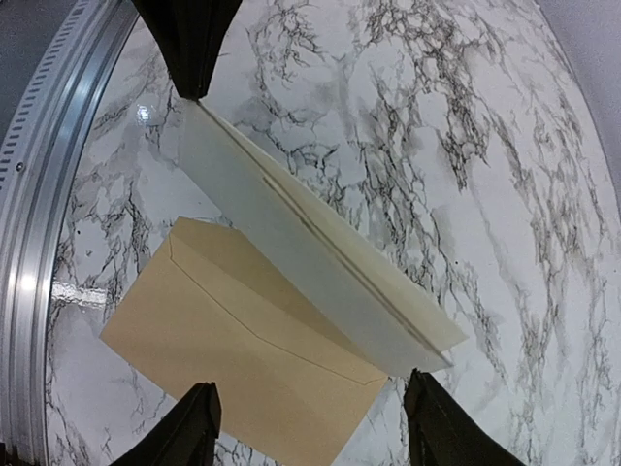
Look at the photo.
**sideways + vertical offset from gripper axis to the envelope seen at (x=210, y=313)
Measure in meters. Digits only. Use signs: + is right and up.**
[-0.074, -0.082]

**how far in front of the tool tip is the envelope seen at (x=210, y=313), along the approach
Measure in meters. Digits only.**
0.140

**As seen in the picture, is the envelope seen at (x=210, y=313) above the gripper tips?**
yes

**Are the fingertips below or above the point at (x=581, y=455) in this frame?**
above

